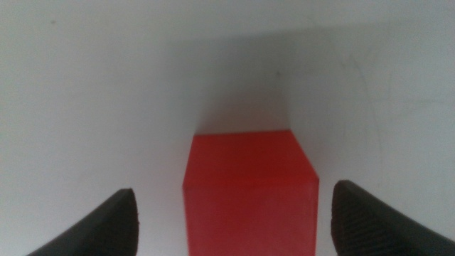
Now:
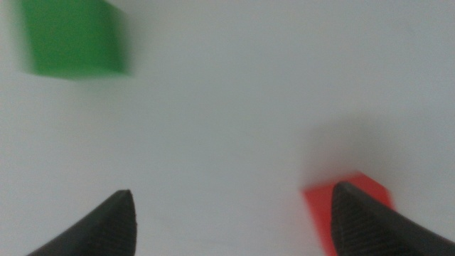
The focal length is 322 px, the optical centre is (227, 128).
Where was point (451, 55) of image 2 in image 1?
out of view
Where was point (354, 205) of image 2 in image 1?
on the gripper
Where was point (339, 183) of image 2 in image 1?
on the gripper
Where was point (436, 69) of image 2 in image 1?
out of view
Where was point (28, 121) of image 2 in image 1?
out of view
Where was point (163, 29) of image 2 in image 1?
out of view
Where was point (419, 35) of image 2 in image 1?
out of view
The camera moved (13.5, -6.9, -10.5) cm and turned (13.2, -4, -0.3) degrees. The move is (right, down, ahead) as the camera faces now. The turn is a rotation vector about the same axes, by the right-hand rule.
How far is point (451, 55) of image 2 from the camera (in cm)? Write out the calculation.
Same point in image 1: out of view, so can't triangulate
Depth by eye ≈ 24.6 cm
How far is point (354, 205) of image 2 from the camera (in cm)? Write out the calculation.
Same point in image 1: it moves with the camera, so can't triangulate
Depth by eye ≈ 9.9 cm
